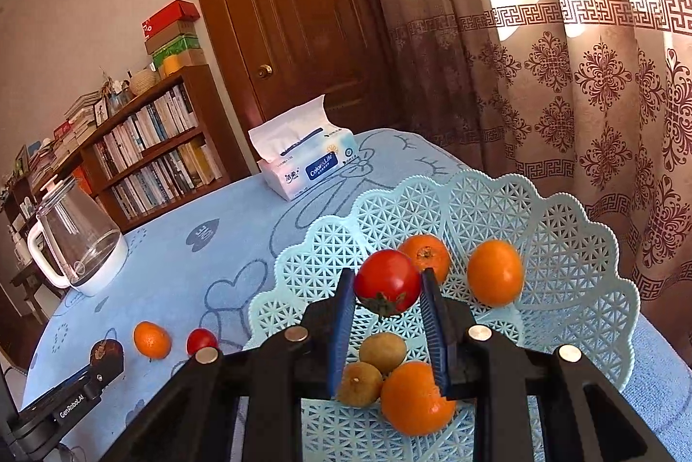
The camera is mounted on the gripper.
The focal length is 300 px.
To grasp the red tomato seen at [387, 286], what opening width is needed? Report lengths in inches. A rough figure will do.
1

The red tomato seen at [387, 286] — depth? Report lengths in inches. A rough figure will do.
4

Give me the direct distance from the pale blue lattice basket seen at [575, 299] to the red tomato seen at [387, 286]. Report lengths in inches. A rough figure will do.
5

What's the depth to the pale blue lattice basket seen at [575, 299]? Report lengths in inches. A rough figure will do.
6

